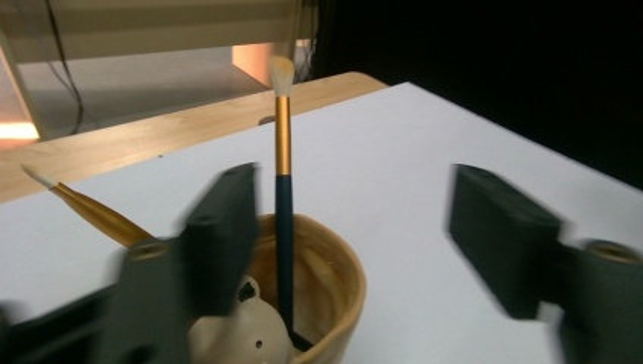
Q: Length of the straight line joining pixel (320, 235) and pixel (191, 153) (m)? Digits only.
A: 0.195
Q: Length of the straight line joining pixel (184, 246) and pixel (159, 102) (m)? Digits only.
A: 1.810
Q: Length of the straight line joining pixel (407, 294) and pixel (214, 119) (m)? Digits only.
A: 0.292
